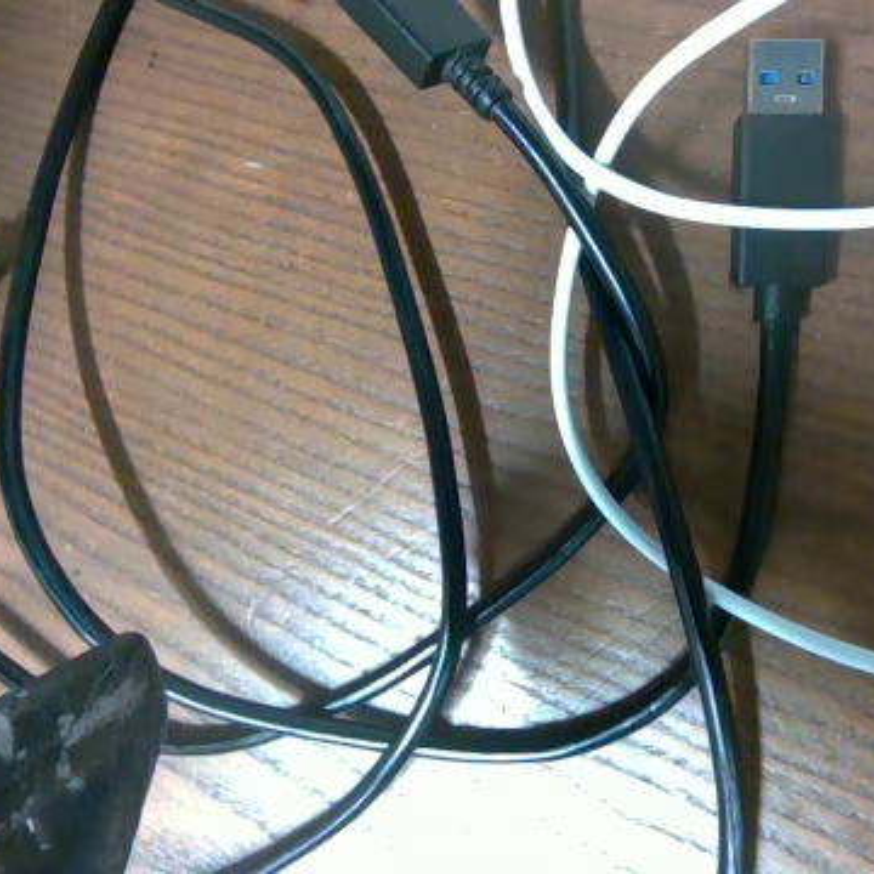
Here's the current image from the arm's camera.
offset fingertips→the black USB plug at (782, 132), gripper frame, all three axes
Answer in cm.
right: 3.9 cm / up: 6.3 cm / forward: 6.4 cm
